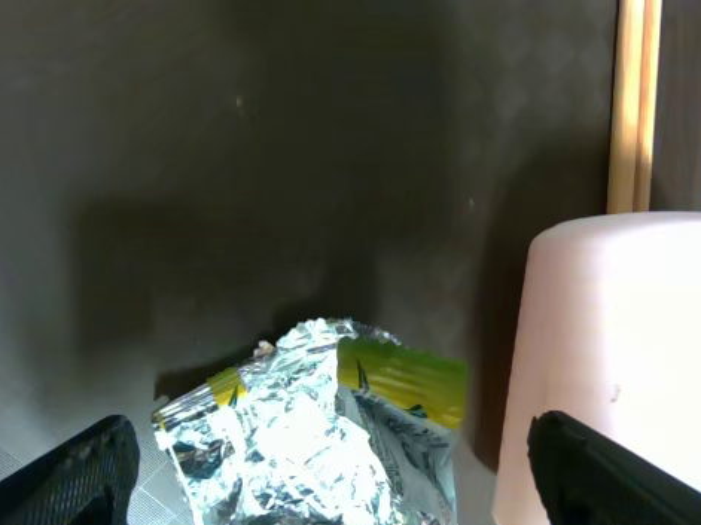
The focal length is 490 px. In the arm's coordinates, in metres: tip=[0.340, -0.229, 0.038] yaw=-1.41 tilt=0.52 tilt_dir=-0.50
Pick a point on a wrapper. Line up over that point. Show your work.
Wrapper: pixel (302, 417)
Where the gripper would land: (289, 390)
Gap right in the picture ≈ 0.004 m
Gap up in the picture ≈ -0.008 m
Picture right, in the arm's axes = (cos(yaw), sin(yaw)) = (cos(-1.41), sin(-1.41)) = (0.160, -0.987)
Picture up, in the arm's axes = (-sin(yaw), cos(yaw)) = (0.987, 0.160)
Move = gap right × picture right + gap up × picture up = 0.004 × (0.160, -0.987) + (-0.008) × (0.987, 0.160) = (-0.007, -0.005) m
New position = tip + move = (0.340, -0.229) + (-0.007, -0.005) = (0.333, -0.234) m
Length of the move = √((-0.007)² + (-0.005)²) = 0.009 m
Already lined up (within 0.02 m)? 0.009 < 0.02, so yes
